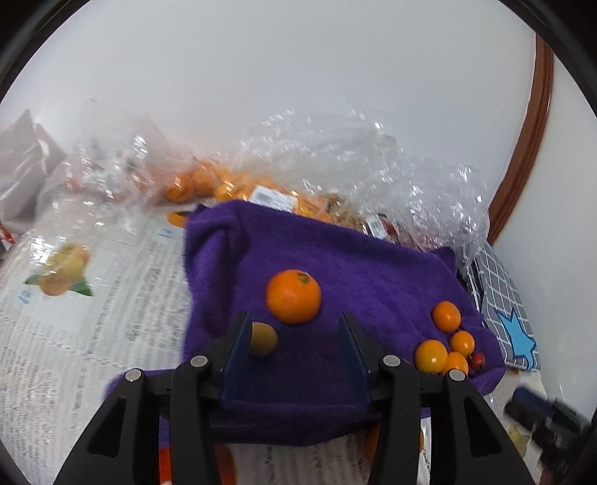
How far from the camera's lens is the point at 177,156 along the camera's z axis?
9.81 inches

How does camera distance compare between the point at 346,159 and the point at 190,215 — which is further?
the point at 346,159

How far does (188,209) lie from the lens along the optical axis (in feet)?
0.85

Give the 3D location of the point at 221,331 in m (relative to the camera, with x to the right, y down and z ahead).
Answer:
(-0.049, 0.048, 0.141)

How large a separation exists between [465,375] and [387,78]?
44.4 cm

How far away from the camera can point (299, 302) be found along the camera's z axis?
16.4 cm

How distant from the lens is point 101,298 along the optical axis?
0.13 meters

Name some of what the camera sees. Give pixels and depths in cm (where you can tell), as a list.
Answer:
- big orange [294,296]: 16.4 cm
- brown-green fruit [263,340]: 14.1 cm
- purple towel [373,269]: 28.6 cm
- lace tablecloth [75,335]

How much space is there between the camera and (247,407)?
91 mm

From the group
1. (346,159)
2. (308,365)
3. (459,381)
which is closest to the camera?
(459,381)

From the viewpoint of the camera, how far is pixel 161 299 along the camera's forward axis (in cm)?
15.8

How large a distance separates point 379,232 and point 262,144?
0.704ft

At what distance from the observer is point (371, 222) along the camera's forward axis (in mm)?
319

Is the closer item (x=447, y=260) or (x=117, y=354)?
(x=117, y=354)

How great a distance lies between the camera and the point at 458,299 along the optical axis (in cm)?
26.9

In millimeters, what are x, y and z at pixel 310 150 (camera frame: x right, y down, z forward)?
(24, -165, 322)

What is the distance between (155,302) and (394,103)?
1.527 feet

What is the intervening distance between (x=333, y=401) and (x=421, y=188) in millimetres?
352
